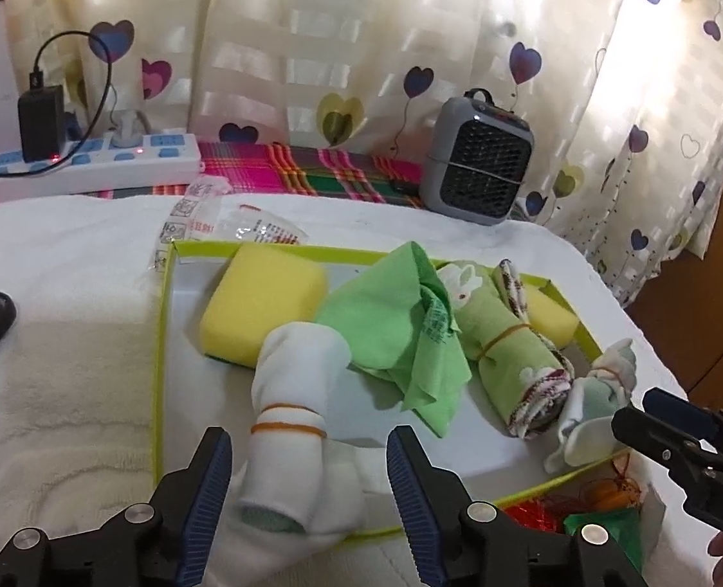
Query: Using depth, how far is the spot at pixel 73,134 from the spot at pixel 572,525? I need it in centimetres. Digits only.
Result: 54.4
Query: how far is it the spot at pixel 85,470 to the spot at pixel 283,126
I need it in centimetres. Digits only.
Result: 41.3
Query: For this image, determine the depth of the spot at pixel 85,470. I need it in centimetres. Digits only.
Result: 11.9
Query: What's nearer the camera in this picture, the spot at pixel 283,126 or the spot at pixel 264,374?
Result: spot at pixel 264,374
Query: As seen in the photo, which lies farther from the camera: the spot at pixel 73,134 or the spot at pixel 572,525?
Result: spot at pixel 73,134
Query: Can you tell me which is farther away, the spot at pixel 610,121 or the spot at pixel 294,389?
Result: spot at pixel 610,121
Query: So how far is the spot at pixel 610,121 from the spot at pixel 264,374? I need it in centimetres. Digits only.
Result: 73.3
